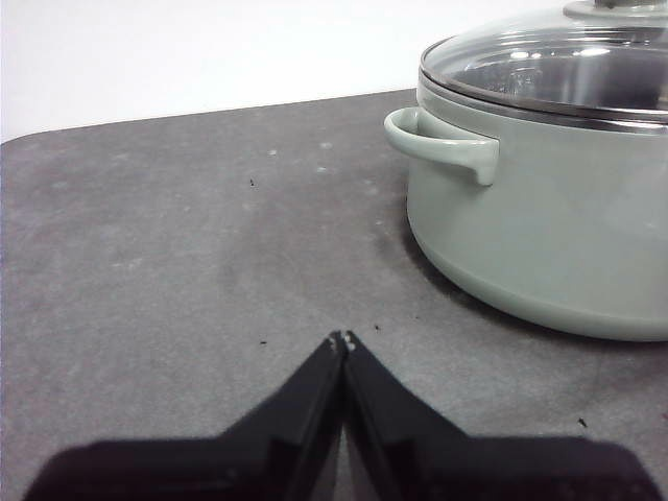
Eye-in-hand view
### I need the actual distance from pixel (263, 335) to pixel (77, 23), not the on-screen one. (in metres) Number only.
0.572

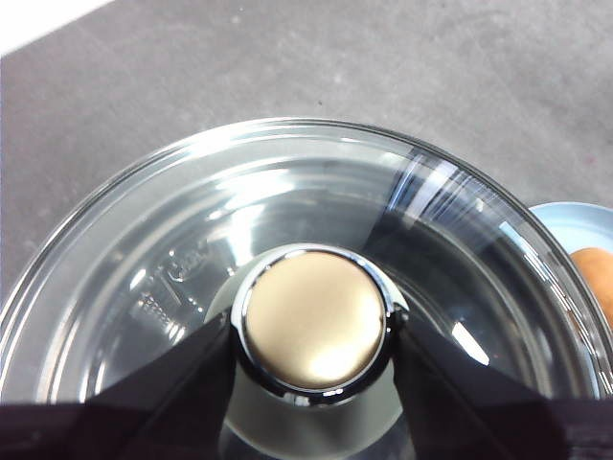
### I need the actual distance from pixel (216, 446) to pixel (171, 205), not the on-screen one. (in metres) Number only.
0.109

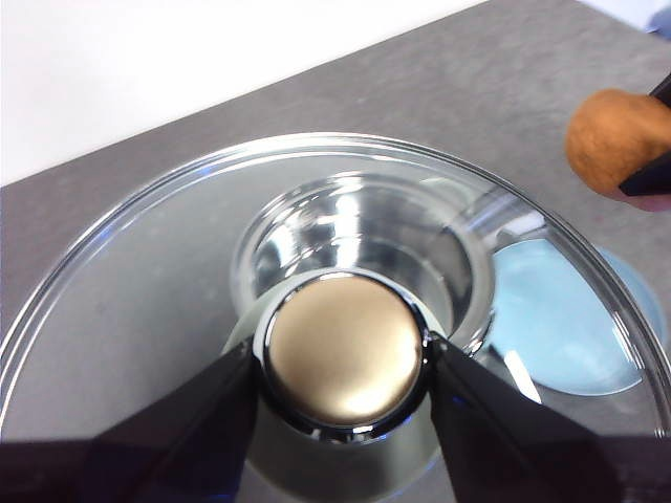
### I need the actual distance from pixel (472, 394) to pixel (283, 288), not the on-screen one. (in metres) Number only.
0.052

